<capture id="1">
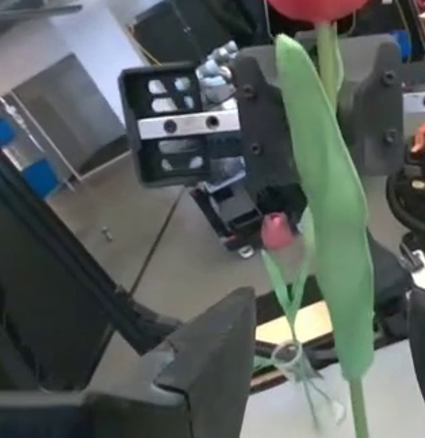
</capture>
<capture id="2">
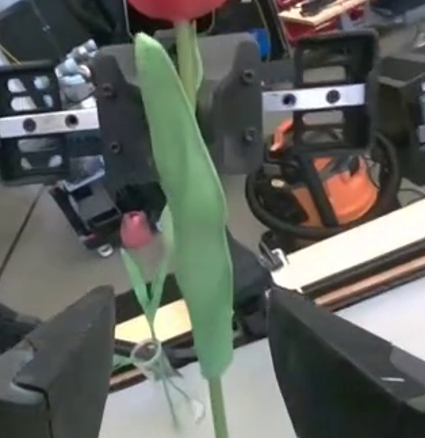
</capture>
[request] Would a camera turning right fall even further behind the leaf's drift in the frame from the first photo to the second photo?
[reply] yes
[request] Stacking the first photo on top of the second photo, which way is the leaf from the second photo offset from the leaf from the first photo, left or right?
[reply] left
